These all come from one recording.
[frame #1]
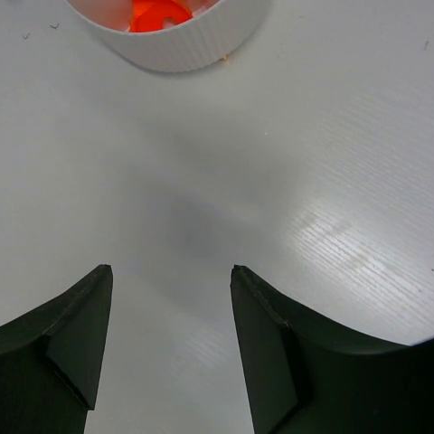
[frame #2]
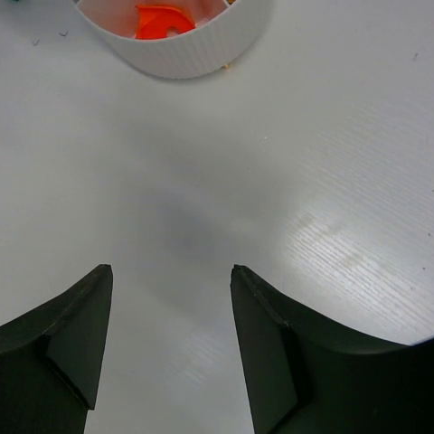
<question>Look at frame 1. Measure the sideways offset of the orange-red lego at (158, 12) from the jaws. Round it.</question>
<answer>Left: 1cm</answer>
